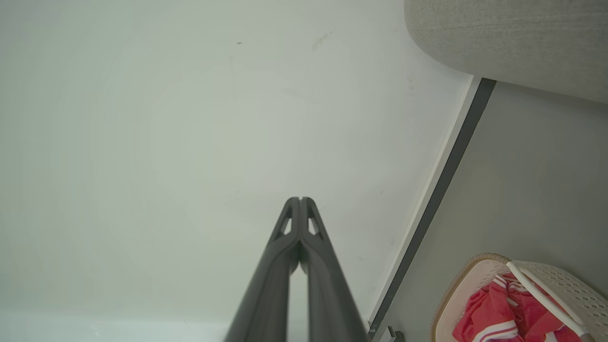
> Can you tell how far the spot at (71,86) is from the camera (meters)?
The depth is 0.473 meters.
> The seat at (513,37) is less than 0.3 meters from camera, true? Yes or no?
Yes.
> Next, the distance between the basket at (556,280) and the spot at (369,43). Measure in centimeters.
I get 51.4 centimeters.
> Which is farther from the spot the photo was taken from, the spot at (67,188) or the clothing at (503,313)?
The spot at (67,188), I'd say.
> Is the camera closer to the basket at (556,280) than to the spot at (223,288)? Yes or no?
Yes.
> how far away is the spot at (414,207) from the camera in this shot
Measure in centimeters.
That's 69.0 centimeters.
